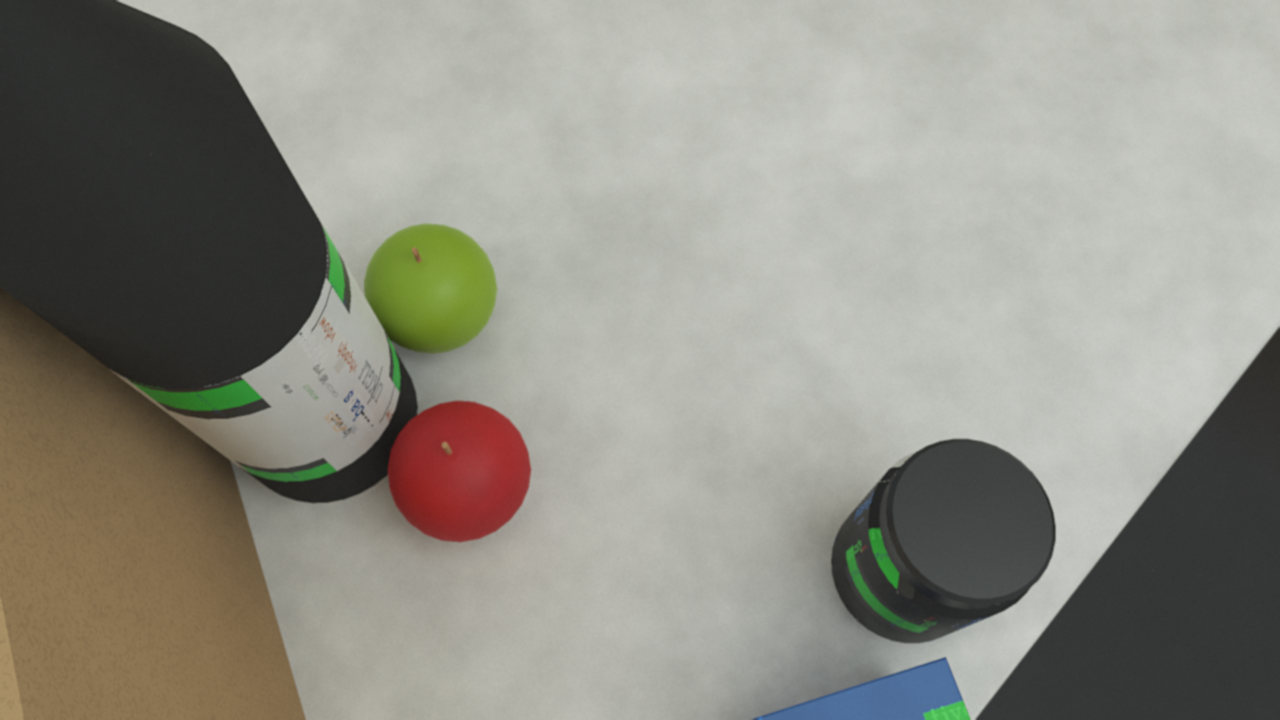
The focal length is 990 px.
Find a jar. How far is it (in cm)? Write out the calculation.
Location: (943, 542)
Endpoints: (905, 456), (976, 622)
Size in the image = √((976 - 905)² + (622 - 456)²) = 181 px
Actual size ≈ 6.7 cm
Distance = focal length · actual size / size in the image = 990 · 6.7 / 181 = 36.6 cm
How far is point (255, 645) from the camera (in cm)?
40.9
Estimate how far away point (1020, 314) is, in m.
0.511
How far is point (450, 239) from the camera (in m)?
0.466
